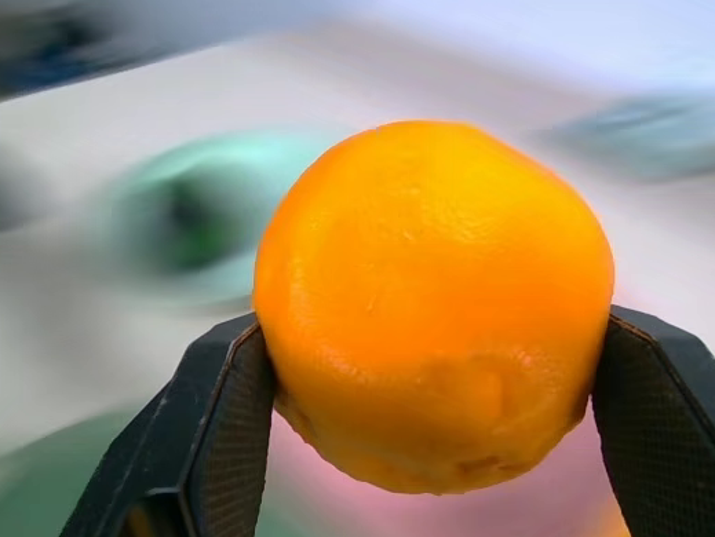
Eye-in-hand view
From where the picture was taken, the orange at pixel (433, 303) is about 8 centimeters away.
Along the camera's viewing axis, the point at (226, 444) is 7 centimeters out.
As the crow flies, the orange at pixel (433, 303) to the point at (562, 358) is 2 centimeters.
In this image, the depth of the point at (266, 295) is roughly 8 centimeters.
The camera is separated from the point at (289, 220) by 9 centimeters.
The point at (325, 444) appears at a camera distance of 9 centimeters.
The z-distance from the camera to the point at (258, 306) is 9 centimeters.
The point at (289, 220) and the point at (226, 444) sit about 4 centimeters from each other.
